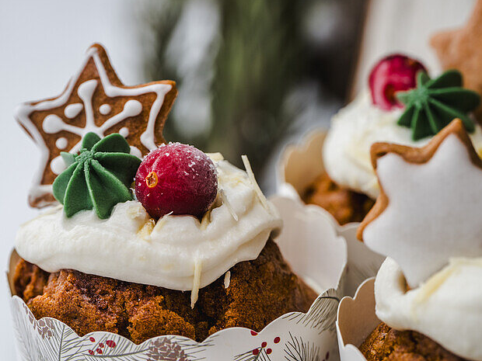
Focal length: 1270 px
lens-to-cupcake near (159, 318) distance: 255 mm
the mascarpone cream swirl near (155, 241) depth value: 254 mm
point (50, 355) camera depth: 259 mm
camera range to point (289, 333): 260 mm
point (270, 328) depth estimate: 256 mm
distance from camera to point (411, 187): 234 mm
